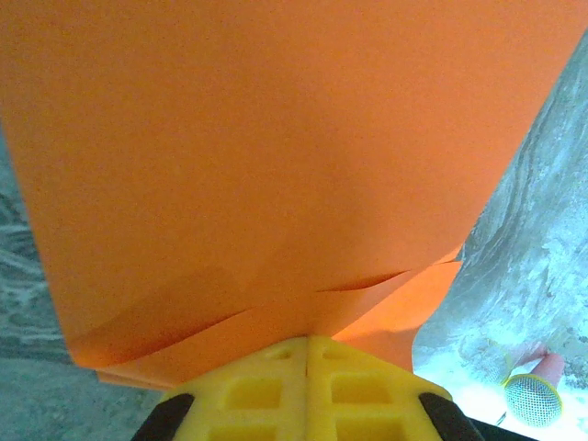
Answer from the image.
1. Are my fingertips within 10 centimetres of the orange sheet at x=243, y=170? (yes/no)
Yes
